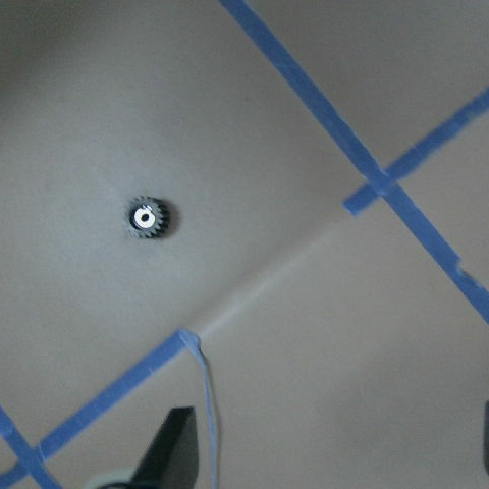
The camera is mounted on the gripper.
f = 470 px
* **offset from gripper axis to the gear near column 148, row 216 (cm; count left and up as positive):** (+9.2, +6.2)
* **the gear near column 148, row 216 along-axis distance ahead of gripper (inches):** 3.7
